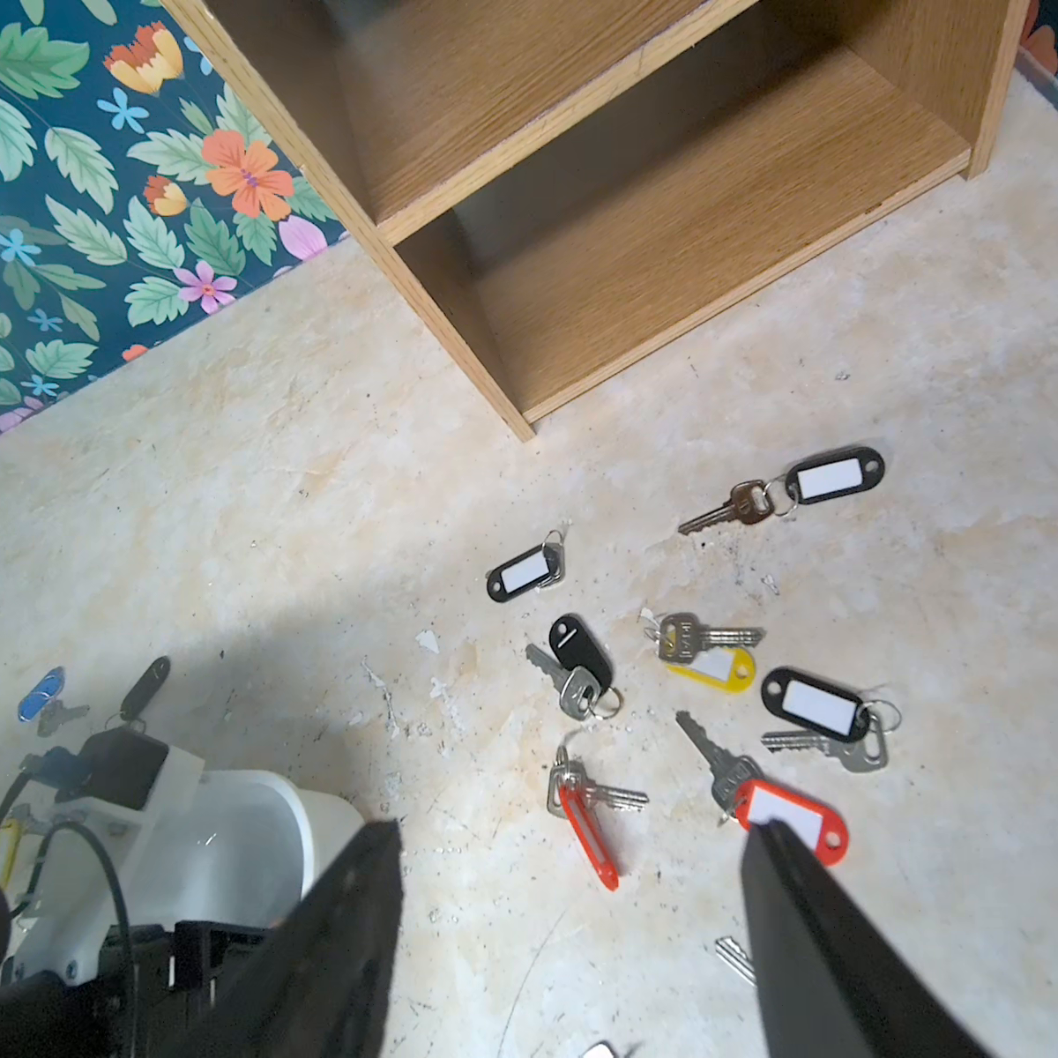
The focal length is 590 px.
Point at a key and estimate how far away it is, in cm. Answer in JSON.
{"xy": [748, 504], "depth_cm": 32.7}
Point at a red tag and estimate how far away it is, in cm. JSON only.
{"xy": [766, 802], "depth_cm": 27.0}
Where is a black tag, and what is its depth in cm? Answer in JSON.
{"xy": [577, 651], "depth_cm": 33.1}
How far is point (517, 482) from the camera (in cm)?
39.3
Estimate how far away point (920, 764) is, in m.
0.257
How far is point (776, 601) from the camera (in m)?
0.304
